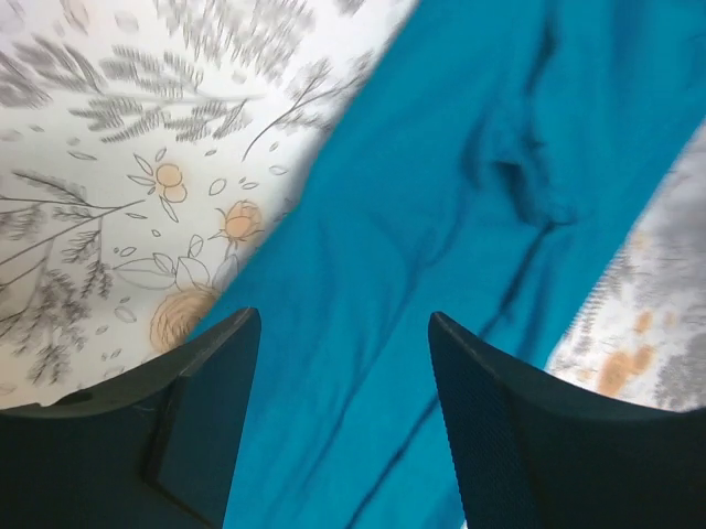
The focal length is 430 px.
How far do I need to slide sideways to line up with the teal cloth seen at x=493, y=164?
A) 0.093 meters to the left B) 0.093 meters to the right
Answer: B)
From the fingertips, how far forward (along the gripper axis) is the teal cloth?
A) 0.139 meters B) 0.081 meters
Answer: A)
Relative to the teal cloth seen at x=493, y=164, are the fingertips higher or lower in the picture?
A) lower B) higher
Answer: A)
